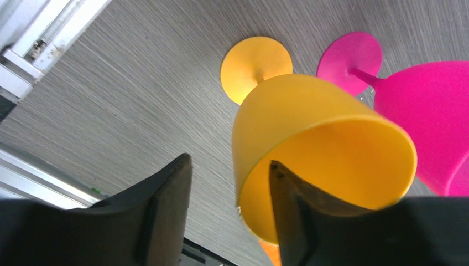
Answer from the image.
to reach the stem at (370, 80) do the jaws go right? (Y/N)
Y
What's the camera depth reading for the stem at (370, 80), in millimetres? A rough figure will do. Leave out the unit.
219
